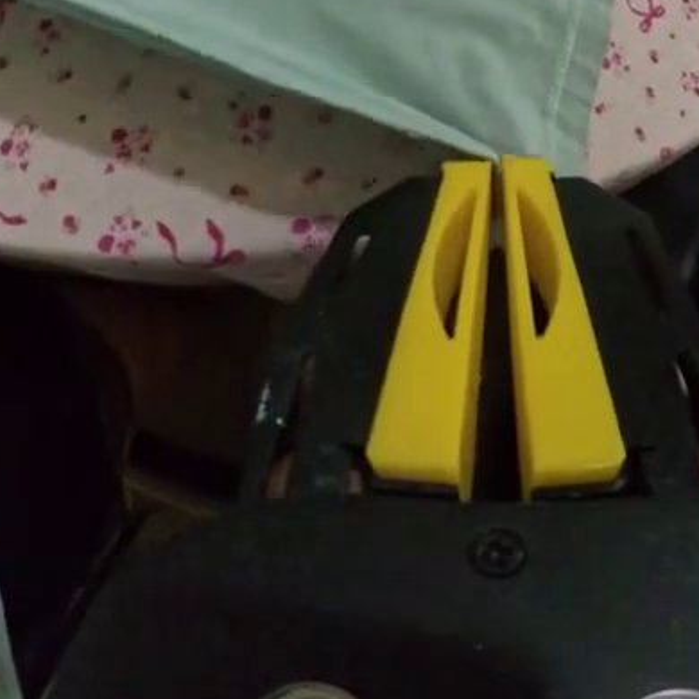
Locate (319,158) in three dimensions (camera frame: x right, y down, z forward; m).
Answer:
(-0.014, -0.074, 0.193)

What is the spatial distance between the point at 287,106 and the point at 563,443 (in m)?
0.175

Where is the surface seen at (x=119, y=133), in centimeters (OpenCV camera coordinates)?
(-9.9, -7.8, 18.7)

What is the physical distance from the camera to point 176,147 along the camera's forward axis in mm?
189

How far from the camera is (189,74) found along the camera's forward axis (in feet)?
0.608

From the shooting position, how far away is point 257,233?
19.6 centimetres

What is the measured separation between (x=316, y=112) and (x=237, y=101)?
0.033 m

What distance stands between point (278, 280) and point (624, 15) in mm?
224

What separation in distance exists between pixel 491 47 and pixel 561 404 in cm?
19.0

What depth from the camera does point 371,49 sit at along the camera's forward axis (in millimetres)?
187

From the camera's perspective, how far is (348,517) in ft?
0.199

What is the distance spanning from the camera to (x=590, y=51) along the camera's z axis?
19.3 cm

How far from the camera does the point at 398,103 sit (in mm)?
190

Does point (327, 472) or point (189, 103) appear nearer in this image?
point (327, 472)

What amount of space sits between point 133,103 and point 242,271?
0.083 metres

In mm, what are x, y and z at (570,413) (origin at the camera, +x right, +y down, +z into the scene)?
(30, 10, 67)

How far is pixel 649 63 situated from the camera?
198 millimetres

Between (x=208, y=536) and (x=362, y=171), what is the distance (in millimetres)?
163

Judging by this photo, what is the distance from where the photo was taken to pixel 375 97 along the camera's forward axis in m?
0.189

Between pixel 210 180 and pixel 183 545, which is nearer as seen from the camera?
pixel 183 545
